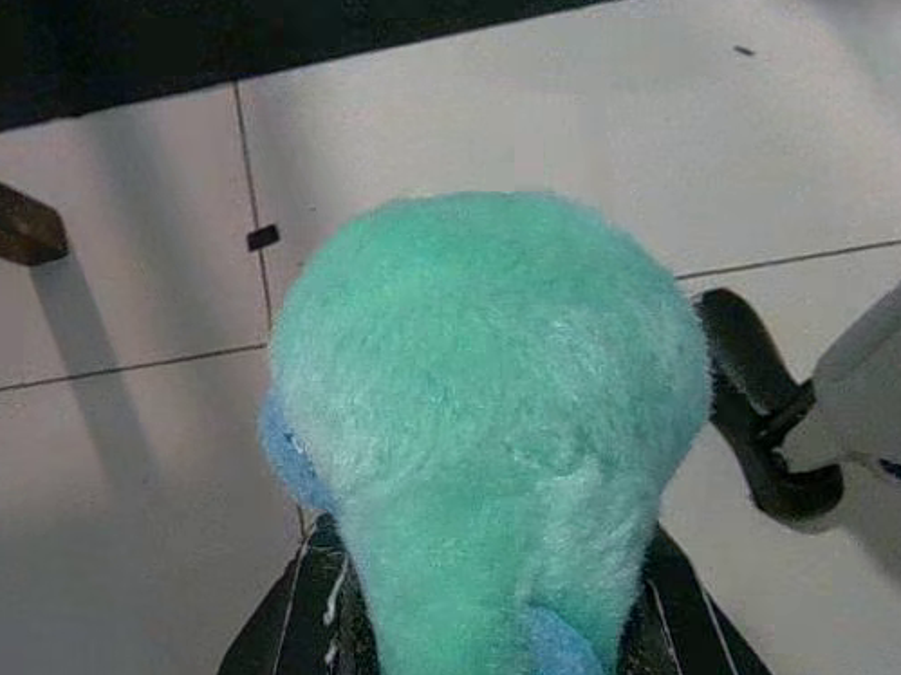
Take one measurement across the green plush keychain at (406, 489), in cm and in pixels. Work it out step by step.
Actual span ≈ 4.3 cm
Endpoints: (269, 455), (646, 550)
Span in the image = √((646 − 269)² + (550 − 455)²) = 389 px
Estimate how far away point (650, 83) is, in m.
0.597
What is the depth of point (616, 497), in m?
0.071
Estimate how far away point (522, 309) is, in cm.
7.5
